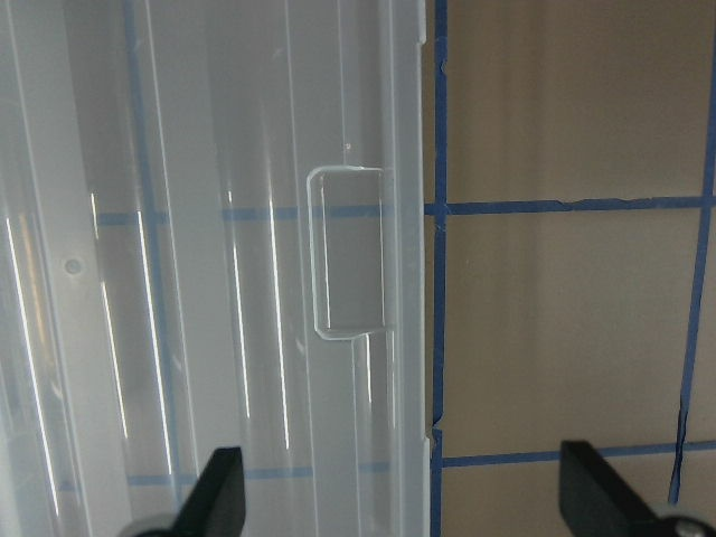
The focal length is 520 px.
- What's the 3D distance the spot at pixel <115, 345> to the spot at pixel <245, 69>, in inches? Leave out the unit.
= 10.0
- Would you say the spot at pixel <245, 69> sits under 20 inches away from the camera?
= yes
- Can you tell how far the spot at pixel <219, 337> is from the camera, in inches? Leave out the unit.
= 17.8
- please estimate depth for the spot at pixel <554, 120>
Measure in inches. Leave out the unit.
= 17.0
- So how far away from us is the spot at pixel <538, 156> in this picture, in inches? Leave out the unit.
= 17.2
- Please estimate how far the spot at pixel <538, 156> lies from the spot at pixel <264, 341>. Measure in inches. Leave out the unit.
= 11.1
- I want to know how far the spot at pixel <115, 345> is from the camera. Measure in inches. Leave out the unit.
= 17.6
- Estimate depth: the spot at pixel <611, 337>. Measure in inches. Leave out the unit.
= 18.8
